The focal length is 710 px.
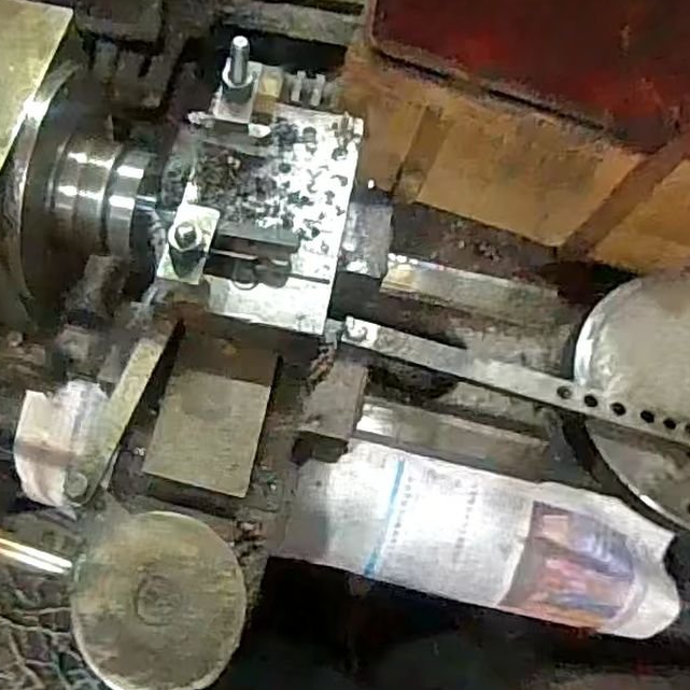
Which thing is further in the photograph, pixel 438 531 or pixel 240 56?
pixel 438 531

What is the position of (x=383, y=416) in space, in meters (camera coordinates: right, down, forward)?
(0.023, 0.049, 0.511)

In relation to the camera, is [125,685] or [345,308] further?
[345,308]

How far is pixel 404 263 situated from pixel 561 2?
20.7cm

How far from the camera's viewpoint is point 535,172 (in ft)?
2.18

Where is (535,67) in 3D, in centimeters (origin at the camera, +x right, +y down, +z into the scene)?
(13.9, -21.2, 57.5)

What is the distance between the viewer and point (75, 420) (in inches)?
22.92

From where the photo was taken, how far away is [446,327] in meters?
0.59

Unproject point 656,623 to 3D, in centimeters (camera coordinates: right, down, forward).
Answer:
(23.2, 21.6, 61.4)

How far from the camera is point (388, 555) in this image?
23.49 inches

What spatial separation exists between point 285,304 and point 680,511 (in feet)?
0.95

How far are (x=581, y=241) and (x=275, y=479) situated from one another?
0.41 metres

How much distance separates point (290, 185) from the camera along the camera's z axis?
49.5 centimetres

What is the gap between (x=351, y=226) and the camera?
0.55m

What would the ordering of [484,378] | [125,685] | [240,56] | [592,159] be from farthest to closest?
[592,159] → [484,378] → [240,56] → [125,685]

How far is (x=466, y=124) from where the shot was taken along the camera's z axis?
0.64m

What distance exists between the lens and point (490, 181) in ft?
2.25

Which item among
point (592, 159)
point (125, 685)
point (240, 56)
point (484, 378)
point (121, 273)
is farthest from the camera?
point (592, 159)

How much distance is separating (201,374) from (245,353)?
0.03 m

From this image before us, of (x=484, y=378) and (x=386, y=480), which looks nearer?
(x=484, y=378)

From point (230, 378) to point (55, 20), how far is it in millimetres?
250

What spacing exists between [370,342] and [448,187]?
25.8 cm

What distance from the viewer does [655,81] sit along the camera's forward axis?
0.55 metres
